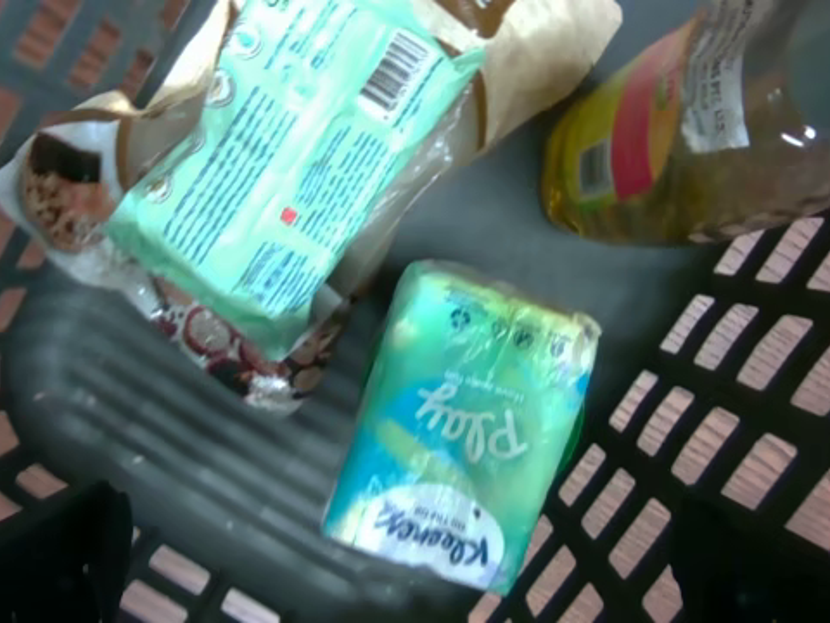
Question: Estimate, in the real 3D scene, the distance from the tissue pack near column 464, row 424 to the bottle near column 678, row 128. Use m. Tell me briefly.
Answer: Close to 0.083 m.

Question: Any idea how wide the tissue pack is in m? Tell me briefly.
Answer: About 0.049 m across.

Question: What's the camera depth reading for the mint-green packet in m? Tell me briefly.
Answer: Looks like 0.190 m.

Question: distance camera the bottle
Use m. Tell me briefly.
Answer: About 0.128 m.

